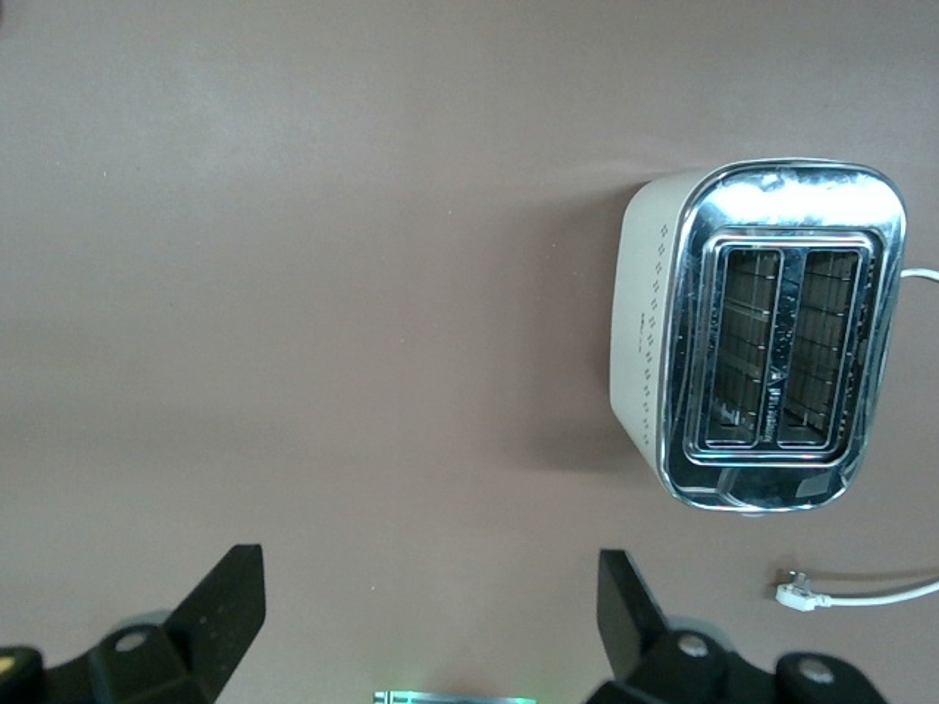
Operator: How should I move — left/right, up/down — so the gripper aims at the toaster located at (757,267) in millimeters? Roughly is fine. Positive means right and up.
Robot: [212, 93]
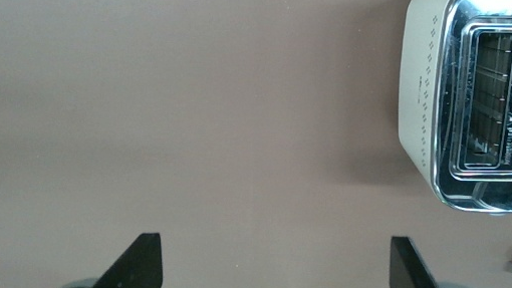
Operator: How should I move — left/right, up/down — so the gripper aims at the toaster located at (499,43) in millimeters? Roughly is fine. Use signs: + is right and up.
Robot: [211, 93]
